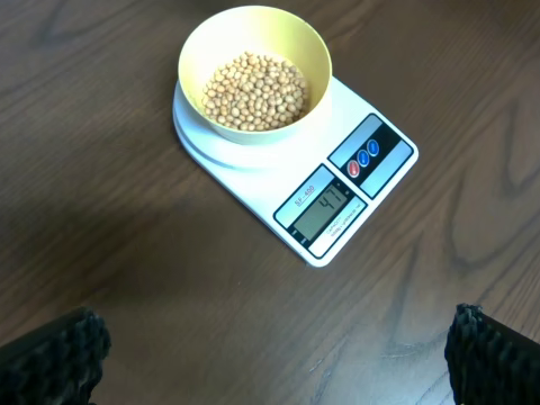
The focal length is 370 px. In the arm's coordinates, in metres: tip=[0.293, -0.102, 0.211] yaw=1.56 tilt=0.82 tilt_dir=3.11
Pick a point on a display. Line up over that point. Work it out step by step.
Display: at (329, 203)
Where the gripper would land: (272, 337)
Offset right in the image ≈ 0.047 m
Offset up in the image ≈ 0.111 m
Image right, in the arm's axes = (cos(yaw), sin(yaw)) = (cos(1.56), sin(1.56)) = (0.011, 1.000)
Image up, in the arm's axes = (-sin(yaw), cos(yaw)) = (-1.000, 0.011)
Move = offset right · image right + offset up · image up = 0.047 · (0.011, 1.000) + 0.111 · (-1.000, 0.011) = (-0.110, 0.048) m
New position = tip + move = (0.293, -0.102) + (-0.110, 0.048) = (0.183, -0.054) m
Distance to move = √((-0.110)² + 0.048²) = 0.120 m
Lined up already (within 0.02 m)? 0.120 ≥ 0.02, so no
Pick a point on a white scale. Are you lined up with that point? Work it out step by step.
White scale: at (314, 180)
Where the gripper would land: (272, 337)
Offset right in the image ≈ 0.034 m
Offset up in the image ≈ 0.130 m
Image right, in the arm's axes = (cos(yaw), sin(yaw)) = (cos(1.56), sin(1.56)) = (0.011, 1.000)
Image up, in the arm's axes = (-sin(yaw), cos(yaw)) = (-1.000, 0.011)
Move = offset right · image right + offset up · image up = 0.034 · (0.011, 1.000) + 0.130 · (-1.000, 0.011) = (-0.130, 0.035) m
New position = tip + move = (0.293, -0.102) + (-0.130, 0.035) = (0.163, -0.067) m
Distance to move = √((-0.130)² + 0.035²) = 0.135 m
Lined up (within 0.02 m)? 0.135 ≥ 0.02, so no
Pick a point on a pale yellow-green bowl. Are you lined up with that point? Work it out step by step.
Pale yellow-green bowl: at (261, 29)
Where the gripper would land: (272, 337)
Offset right in the image ≈ -0.014 m
Offset up in the image ≈ 0.250 m
Image right, in the arm's axes = (cos(yaw), sin(yaw)) = (cos(1.56), sin(1.56)) = (0.011, 1.000)
Image up, in the arm's axes = (-sin(yaw), cos(yaw)) = (-1.000, 0.011)
Move = offset right · image right + offset up · image up = -0.014 · (0.011, 1.000) + 0.250 · (-1.000, 0.011) = (-0.250, -0.011) m
New position = tip + move = (0.293, -0.102) + (-0.250, -0.011) = (0.043, -0.113) m
Distance to move = √((-0.250)² + (-0.011)²) = 0.250 m
Lined up (within 0.02 m)? 0.250 ≥ 0.02, so no
